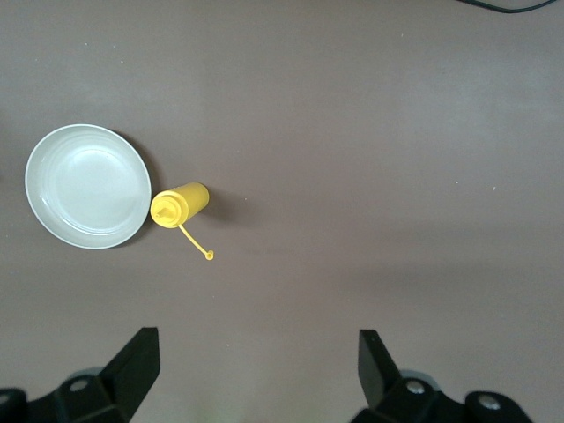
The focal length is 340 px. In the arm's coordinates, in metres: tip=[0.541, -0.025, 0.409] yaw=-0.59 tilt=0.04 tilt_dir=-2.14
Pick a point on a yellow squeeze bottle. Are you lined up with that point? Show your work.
Yellow squeeze bottle: at (173, 206)
Spot straight below the gripper: (274, 209)
Offset right in the picture ~ -0.121 m
Offset up in the picture ~ 0.030 m
Picture right, in the arm's axes = (cos(yaw), sin(yaw)) = (cos(-0.59), sin(-0.59)) = (0.831, -0.556)
Picture up, in the arm's axes = (-sin(yaw), cos(yaw)) = (0.556, 0.831)
Move = offset right * picture right + offset up * picture up = -0.121 * (0.831, -0.556) + 0.030 * (0.556, 0.831) = (-0.084, 0.092) m
Target = tip + move = (0.541, -0.025) + (-0.084, 0.092) = (0.457, 0.067) m
Length of the move = sqrt((-0.084)**2 + 0.092**2) = 0.125 m
Lined up (within 0.02 m)? 0.125 >= 0.02, so no
